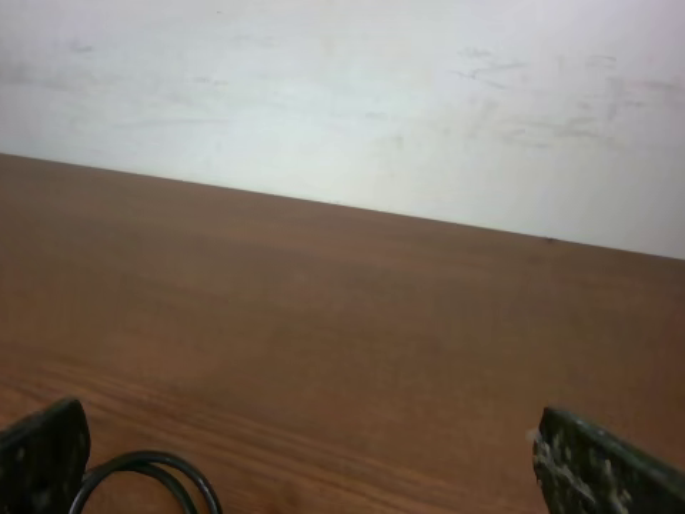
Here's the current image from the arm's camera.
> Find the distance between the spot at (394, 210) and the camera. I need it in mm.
approx. 633 mm
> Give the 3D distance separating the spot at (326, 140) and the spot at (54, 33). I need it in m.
approx. 0.407 m
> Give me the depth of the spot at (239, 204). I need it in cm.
approx. 61.9 cm
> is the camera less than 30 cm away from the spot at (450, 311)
no
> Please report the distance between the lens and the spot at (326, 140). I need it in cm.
approx. 60.7 cm
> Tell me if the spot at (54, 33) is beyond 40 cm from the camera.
yes
